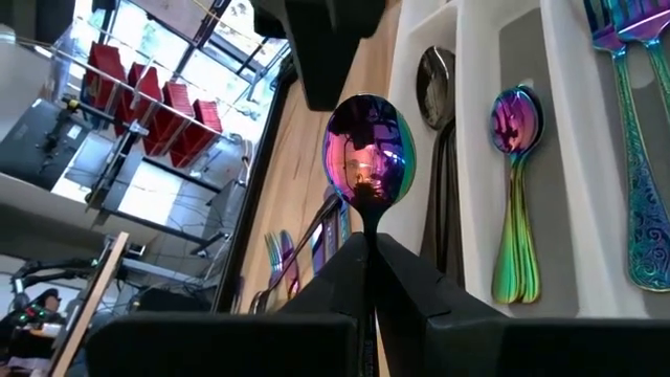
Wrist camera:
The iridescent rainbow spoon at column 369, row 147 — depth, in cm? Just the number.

10.7

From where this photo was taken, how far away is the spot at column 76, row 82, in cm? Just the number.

316.6

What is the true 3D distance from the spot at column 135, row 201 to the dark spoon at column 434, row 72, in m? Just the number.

2.803

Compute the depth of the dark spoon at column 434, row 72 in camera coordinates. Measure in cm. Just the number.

28.0

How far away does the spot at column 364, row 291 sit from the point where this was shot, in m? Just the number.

0.070

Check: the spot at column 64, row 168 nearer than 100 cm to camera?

Nope

